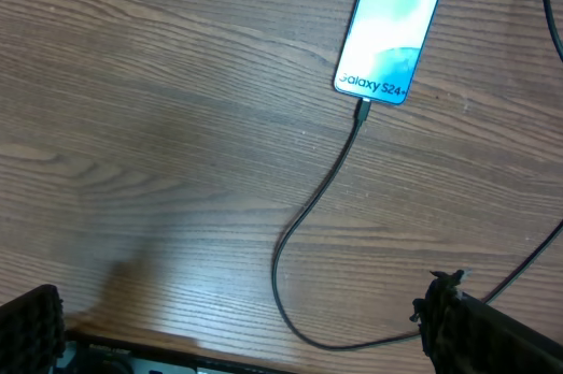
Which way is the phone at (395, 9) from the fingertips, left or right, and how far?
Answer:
right 15.5 cm
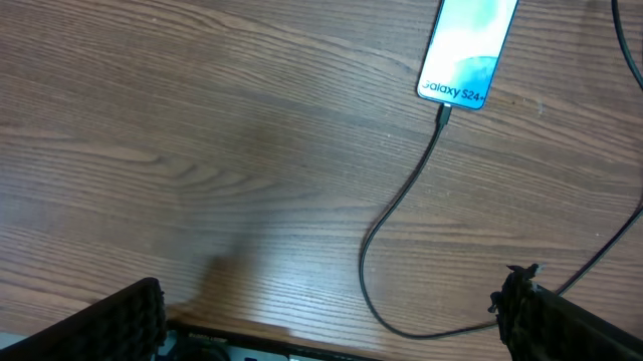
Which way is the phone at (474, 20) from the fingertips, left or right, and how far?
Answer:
right 15.5 cm
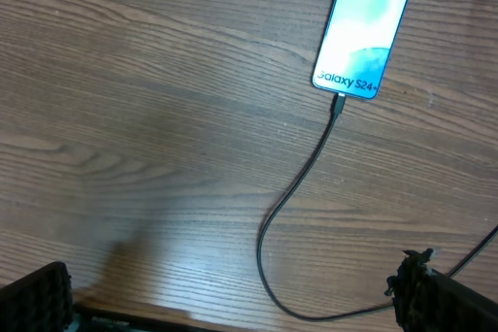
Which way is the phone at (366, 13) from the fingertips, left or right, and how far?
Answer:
right 15.0 cm
